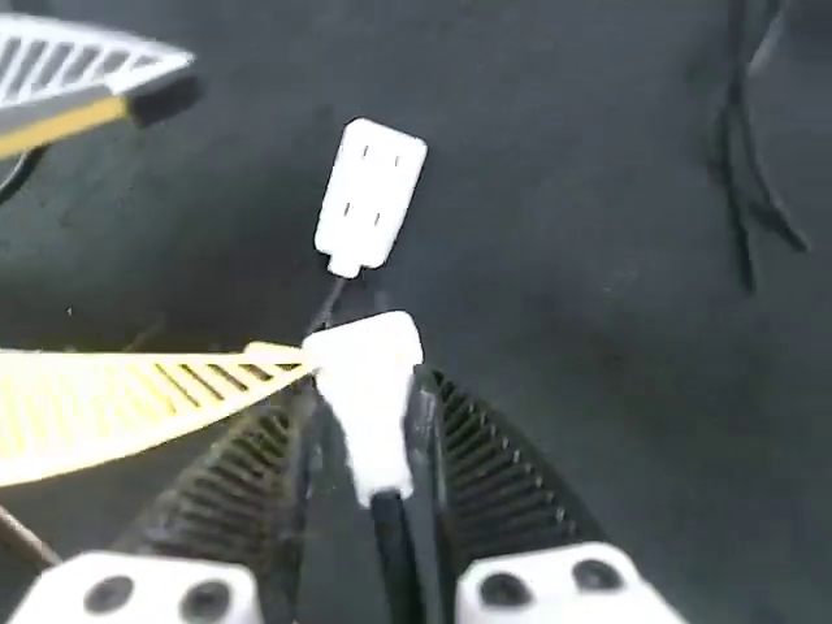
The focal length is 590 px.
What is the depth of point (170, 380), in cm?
12.7
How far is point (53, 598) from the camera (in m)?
0.072
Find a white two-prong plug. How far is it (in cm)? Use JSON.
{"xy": [367, 363], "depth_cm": 12.7}
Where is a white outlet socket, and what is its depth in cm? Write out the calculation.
Pixel: (373, 194)
Endpoints: (340, 276), (389, 128)
Span in pixels = √((389 − 340)² + (276 − 128)²) = 156 px
True span ≈ 6.0 cm
Distance = focal length × true span / span in pixels = 590 × 6.0 / 156 = 22.7 cm
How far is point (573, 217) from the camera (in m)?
0.252
